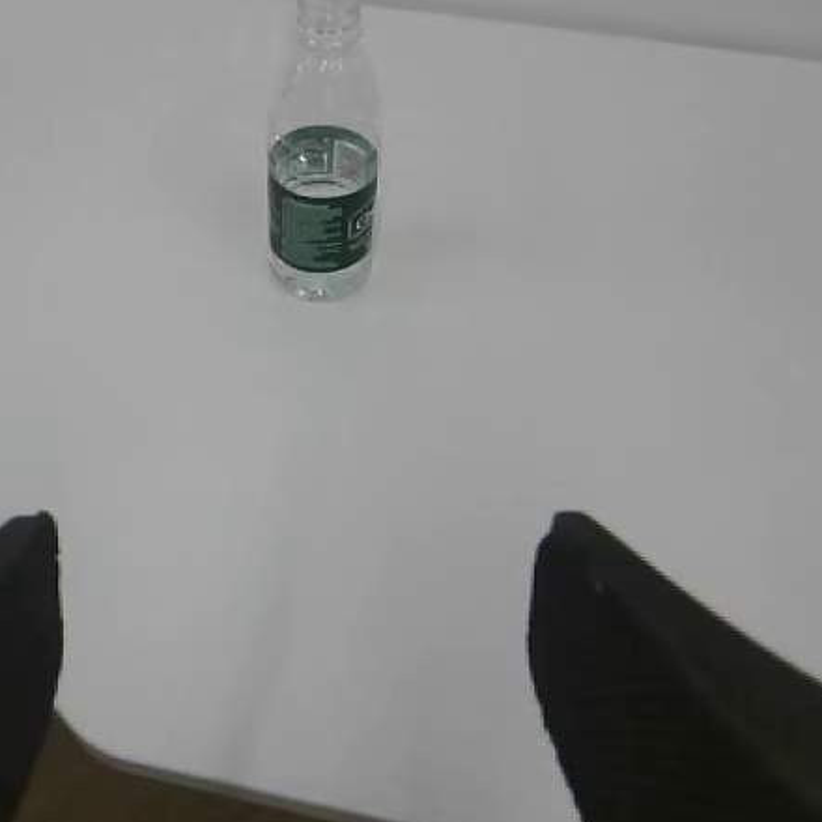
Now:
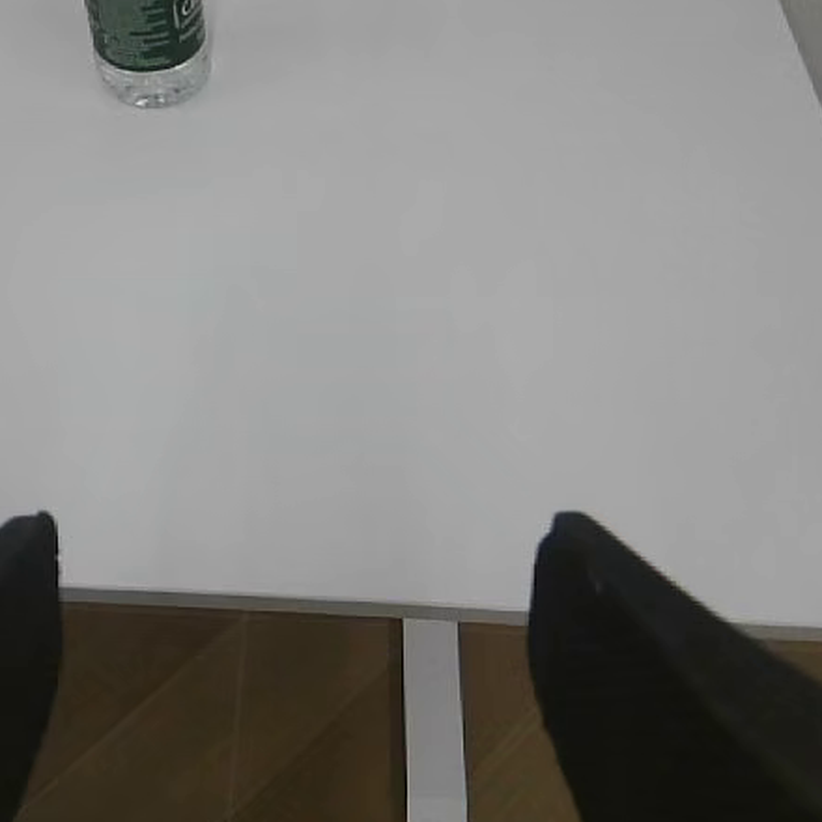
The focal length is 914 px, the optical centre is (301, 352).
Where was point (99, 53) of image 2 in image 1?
[274, 251]
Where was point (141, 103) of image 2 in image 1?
[305, 295]
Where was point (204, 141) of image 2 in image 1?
[359, 338]
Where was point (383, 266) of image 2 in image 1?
[521, 486]
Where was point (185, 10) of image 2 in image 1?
[359, 225]
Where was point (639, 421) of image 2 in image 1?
hidden
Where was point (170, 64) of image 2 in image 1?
[337, 267]
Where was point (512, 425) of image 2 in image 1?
hidden
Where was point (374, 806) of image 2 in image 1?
out of view
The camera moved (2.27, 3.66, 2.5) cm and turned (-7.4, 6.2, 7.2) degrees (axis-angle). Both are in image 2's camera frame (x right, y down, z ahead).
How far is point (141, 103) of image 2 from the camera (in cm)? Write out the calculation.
Same point in image 1: (305, 295)
Lens distortion: small
With the camera's turn undone = (305, 295) rotated by (7.4, -6.2, -7.2) degrees = (190, 181)
Shift in y = 181 - 103 = 78 px
Pixels from centre = 181 - 352 = -171 px
Depth = (focal length * move down - pixels from centre * move ahead) / shift = (914 * 3.66 - (-171) * 2.5) / 78 = (3345.24 - (-427.5)) / 78 = 3772.74 / 78 = 48.4 cm
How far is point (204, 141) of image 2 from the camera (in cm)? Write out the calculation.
Same point in image 1: (359, 338)
Lens distortion: small
With the camera's turn undone = (359, 338) rotated by (7.4, -6.2, -7.2) degrees = (250, 218)
Shift in y = 218 - 141 = 77 px
Pixels from centre = 218 - 352 = -134 px
Depth = (focal length * move down - pixels from centre * move ahead) / shift = (914 * 3.66 - (-134) * 2.5) / 77 = (3345.24 - (-335)) / 77 = 3680.24 / 77 = 47.8 cm
